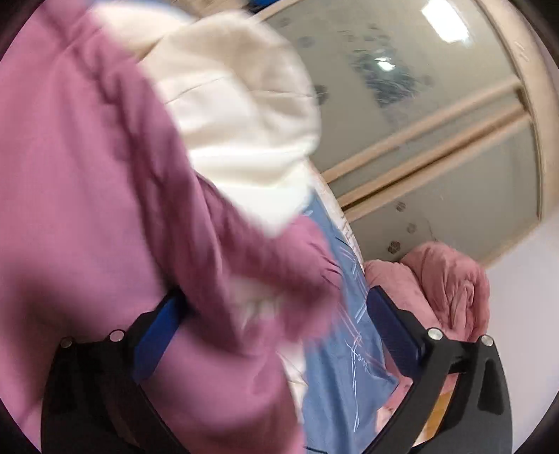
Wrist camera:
The depth of the spot at pixel (446,218) is 86 cm.
The depth of the spot at pixel (335,140) is 82 cm.
The depth of the spot at pixel (344,65) is 65 cm.
The depth of the spot at pixel (423,137) is 73 cm.
The depth of the spot at pixel (431,127) is 69 cm.
The depth of the spot at pixel (346,46) is 60 cm.
The distance separating the spot at pixel (346,46) and the spot at pixel (446,218) is roughly 92 cm.
The estimated depth of the spot at pixel (339,133) from the camera is 80 cm.
